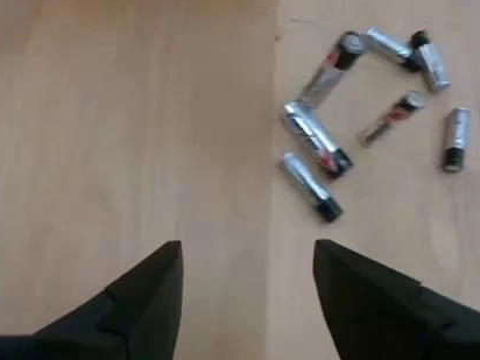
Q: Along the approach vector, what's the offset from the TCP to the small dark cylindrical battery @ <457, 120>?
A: approximately 136 millimetres
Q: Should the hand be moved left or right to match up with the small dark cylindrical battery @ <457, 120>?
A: right
